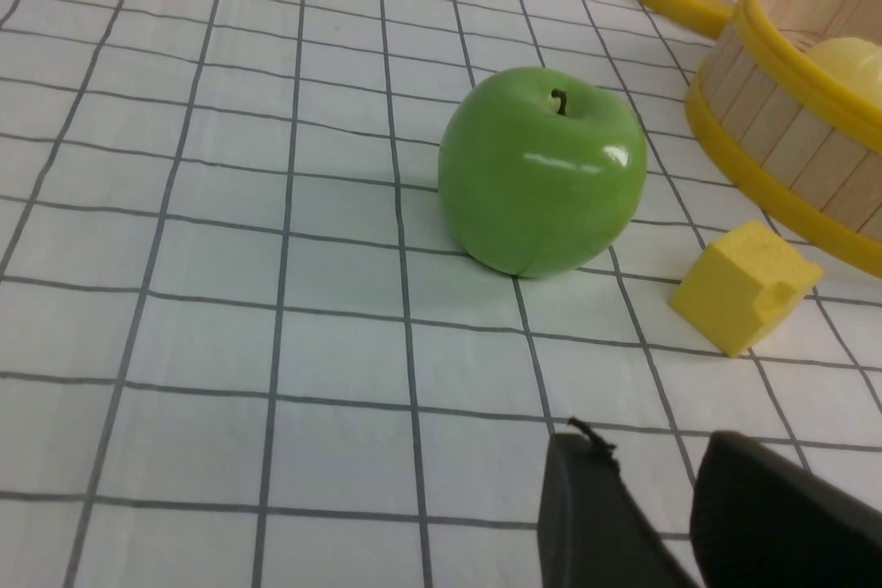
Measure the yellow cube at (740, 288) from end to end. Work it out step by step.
Actual size ~ 4.8 cm
Endpoints: (702, 333), (783, 240)
Apparent size = sqrt((783 - 702)**2 + (333 - 240)**2) = 123 px
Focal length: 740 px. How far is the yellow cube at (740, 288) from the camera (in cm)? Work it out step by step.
Depth = focal length * actual size / apparent size = 740 * 4.8 / 123 = 28.9 cm
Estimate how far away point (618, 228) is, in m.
0.281
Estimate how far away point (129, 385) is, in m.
0.238
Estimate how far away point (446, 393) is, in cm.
25.9
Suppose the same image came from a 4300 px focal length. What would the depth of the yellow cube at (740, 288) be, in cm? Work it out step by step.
Depth = focal length * actual size / apparent size = 4300 * 4.8 / 123 = 167.8 cm
